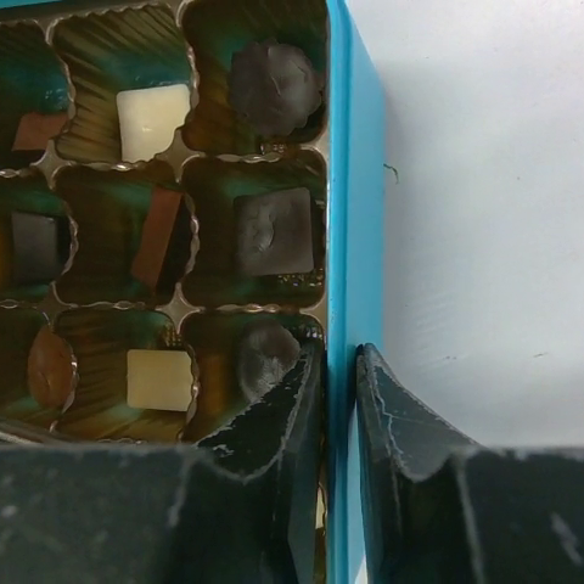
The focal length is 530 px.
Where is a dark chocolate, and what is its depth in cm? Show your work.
Position in the image: (276, 82)
Edge pixels: (240, 51), (306, 121)
Apparent size = sqrt((306 - 240)**2 + (121 - 51)**2) = 96 px
Physical size ~ 2.9 cm
Distance = focal length * physical size / apparent size = 530 * 2.9 / 96 = 16.0 cm
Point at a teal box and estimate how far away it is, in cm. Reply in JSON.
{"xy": [348, 142], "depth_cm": 13.2}
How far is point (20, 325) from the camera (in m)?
0.183
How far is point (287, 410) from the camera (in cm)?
9.4
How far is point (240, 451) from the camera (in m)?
0.075
